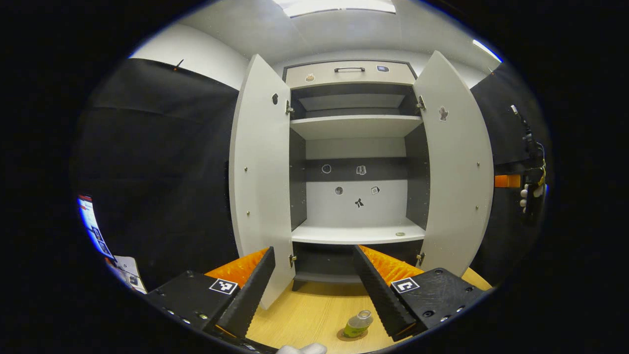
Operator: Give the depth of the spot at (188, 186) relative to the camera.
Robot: 667 millimetres.
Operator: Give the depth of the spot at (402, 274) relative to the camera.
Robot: 78 millimetres.
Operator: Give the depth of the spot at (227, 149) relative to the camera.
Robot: 956 millimetres.
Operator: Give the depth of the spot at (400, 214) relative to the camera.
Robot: 656 millimetres.
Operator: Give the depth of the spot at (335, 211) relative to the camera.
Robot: 712 millimetres.
